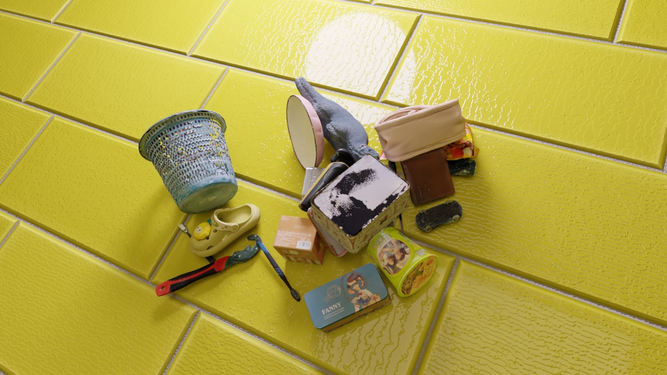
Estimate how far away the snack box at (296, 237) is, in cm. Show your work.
Opposite edges: (273, 246), (325, 246)
Real size parallel to the image plane: about 11.8 cm
Size in the image = 325 - 273 = 52 px
Focal length: about 480 px
Depth = focal length * real size / size in the image = 480 * 11.8 / 52 = 108.9 cm
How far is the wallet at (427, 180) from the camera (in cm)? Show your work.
Opposite edges: (421, 154), (435, 200)
Real size parallel to the image plane: about 11.0 cm
Size in the image = sqrt((435 - 421)^2 + (200 - 154)^2) = 48 px
Depth = focal length * real size / size in the image = 480 * 11.0 / 48 = 110.0 cm
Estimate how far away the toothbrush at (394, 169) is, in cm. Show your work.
Opposite edges: (391, 161), (403, 233)
Real size parallel to the image plane: about 16.7 cm
Size in the image = sqrt((403 - 391)^2 + (233 - 161)^2) = 73 px
Depth = focal length * real size / size in the image = 480 * 16.7 / 73 = 109.8 cm
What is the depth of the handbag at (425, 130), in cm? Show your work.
Opposite edges: (379, 142), (461, 113)
Real size parallel to the image plane: about 20.4 cm
Size in the image = sqrt((461 - 379)^2 + (142 - 113)^2) = 87 px
Depth = focal length * real size / size in the image = 480 * 20.4 / 87 = 112.6 cm
